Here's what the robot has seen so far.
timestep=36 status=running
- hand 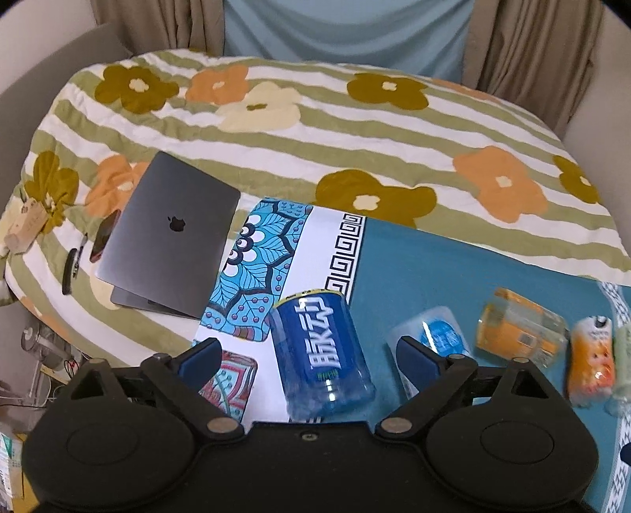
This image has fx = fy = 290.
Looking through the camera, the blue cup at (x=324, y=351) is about 193 mm away.
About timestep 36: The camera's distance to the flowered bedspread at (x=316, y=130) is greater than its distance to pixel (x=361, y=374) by 521 mm.
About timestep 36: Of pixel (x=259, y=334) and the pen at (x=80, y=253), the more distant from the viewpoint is the pen at (x=80, y=253).
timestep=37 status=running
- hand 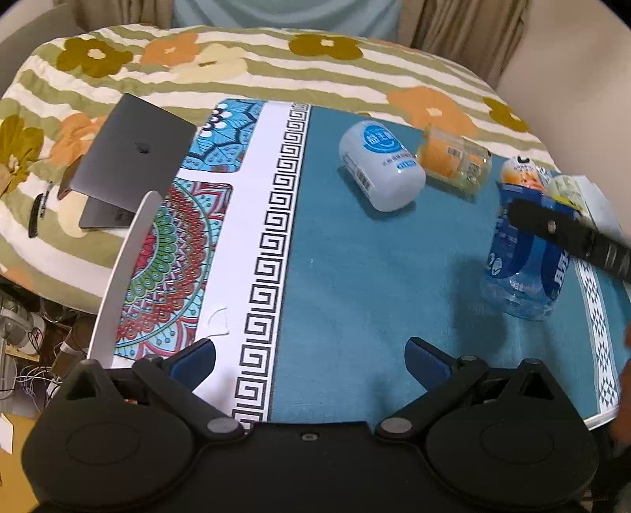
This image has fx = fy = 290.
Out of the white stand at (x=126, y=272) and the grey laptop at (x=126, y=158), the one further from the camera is the grey laptop.
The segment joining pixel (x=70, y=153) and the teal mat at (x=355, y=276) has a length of 808 mm.
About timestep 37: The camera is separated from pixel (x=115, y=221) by 471 mm.
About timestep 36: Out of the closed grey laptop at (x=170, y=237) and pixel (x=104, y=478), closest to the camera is pixel (x=104, y=478).
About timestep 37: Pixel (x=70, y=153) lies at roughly 541 mm from the camera.
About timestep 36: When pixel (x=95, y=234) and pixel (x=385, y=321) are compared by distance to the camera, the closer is pixel (x=385, y=321).
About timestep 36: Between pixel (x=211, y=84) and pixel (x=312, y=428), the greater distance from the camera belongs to pixel (x=211, y=84).
